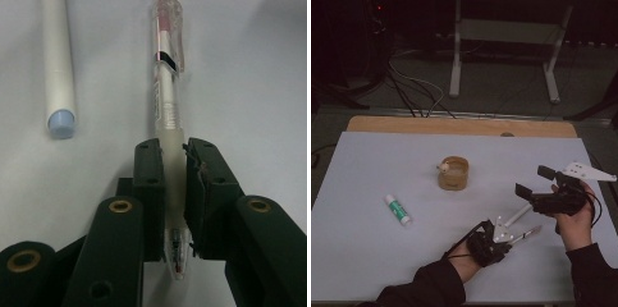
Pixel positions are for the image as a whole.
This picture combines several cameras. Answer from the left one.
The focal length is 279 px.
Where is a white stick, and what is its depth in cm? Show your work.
Location: (55, 65)
Edges: (45, 69), (72, 68)
Size in the image = sqrt((72 - 45)^2 + (69 - 68)^2) = 27 px
Actual size: about 1.2 cm
Distance = focal length * actual size / size in the image = 279 * 1.2 / 27 = 12.4 cm
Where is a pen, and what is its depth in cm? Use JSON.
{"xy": [166, 96], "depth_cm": 10.5}
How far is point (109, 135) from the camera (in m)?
0.124
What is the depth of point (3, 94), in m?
0.134
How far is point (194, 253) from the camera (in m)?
0.084
